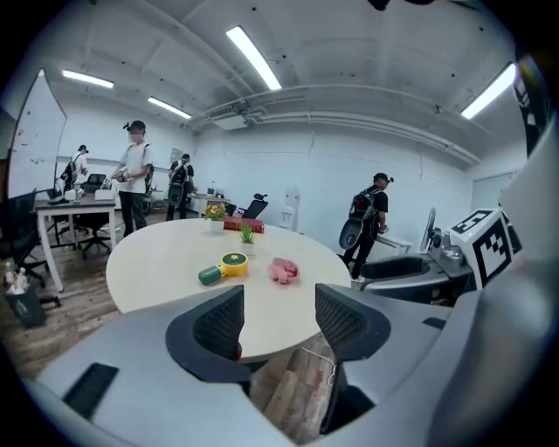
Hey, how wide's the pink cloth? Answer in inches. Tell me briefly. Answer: The true width of the pink cloth is 3.4 inches.
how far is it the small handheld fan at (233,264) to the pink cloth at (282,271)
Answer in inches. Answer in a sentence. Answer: The real-world distance between the small handheld fan at (233,264) and the pink cloth at (282,271) is approximately 5.3 inches.
